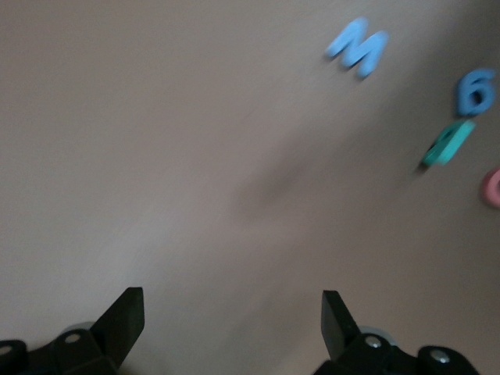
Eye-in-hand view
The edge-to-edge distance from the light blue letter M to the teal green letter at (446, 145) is 72 mm.
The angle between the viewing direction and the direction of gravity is 7 deg.
